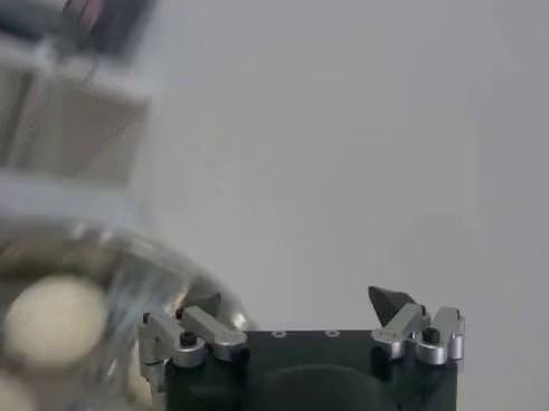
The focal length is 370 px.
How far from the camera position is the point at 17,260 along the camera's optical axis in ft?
1.073

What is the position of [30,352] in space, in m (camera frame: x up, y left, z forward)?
(-0.113, 0.187, 0.285)

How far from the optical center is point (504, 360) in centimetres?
37.7

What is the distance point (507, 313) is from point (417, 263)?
0.339 ft

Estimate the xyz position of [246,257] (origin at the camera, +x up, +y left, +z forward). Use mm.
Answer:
(-85, 45, 605)

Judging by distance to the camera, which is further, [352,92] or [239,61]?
[239,61]

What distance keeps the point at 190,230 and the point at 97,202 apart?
0.207 m

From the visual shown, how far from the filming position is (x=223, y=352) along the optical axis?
0.148 meters

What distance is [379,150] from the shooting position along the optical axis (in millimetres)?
482

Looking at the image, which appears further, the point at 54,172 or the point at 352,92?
the point at 54,172

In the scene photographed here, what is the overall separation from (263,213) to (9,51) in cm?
52.9

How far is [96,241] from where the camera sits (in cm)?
35.8

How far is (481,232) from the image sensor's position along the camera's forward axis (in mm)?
402

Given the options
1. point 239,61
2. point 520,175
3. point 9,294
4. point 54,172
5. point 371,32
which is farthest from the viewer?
point 54,172

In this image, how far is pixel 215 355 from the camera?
0.151 metres

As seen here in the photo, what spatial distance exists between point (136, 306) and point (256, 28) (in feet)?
1.663

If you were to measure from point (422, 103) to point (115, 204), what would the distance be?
0.611 metres

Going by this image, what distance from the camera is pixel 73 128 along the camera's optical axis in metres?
1.094

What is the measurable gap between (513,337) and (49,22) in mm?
1083

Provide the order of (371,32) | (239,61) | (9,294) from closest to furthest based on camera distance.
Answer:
(9,294)
(371,32)
(239,61)

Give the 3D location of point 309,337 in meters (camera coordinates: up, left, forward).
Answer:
(-0.058, -0.015, 0.162)

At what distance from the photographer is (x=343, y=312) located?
19.42 inches
